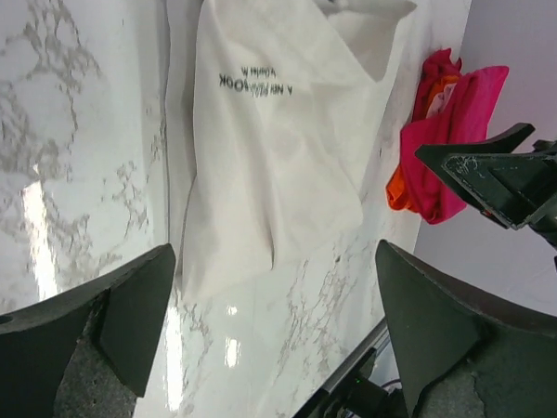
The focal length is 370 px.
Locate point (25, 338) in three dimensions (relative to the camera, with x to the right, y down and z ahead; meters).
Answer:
(-0.044, 0.023, 0.063)

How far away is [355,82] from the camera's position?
23.3cm

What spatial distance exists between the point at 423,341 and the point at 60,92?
18.0cm

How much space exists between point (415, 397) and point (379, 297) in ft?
1.950

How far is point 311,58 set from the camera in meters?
0.211

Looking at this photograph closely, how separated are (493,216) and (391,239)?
0.284 meters

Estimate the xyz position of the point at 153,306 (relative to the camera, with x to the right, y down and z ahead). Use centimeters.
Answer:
(-4.2, 3.3, 12.3)

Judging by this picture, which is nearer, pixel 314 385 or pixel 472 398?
pixel 472 398

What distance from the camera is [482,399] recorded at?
0.072 meters

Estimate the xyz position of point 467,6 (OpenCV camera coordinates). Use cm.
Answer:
(31.7, -33.9, 60.1)

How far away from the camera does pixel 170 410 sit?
0.294 meters

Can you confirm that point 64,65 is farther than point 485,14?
No

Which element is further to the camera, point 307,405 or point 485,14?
point 485,14

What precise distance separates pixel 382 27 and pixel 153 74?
17.8 cm

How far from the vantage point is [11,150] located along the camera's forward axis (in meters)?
0.158

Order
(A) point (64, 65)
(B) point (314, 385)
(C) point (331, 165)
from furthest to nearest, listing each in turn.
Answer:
(B) point (314, 385)
(C) point (331, 165)
(A) point (64, 65)

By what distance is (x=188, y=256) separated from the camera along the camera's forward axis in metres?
0.238

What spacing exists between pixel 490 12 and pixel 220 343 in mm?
730

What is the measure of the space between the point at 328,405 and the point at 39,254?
54.3cm

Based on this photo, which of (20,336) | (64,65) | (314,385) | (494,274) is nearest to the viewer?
(20,336)

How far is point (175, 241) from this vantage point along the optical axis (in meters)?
0.246

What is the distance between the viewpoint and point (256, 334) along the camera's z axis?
36.6cm

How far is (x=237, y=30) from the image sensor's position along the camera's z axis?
0.623 ft
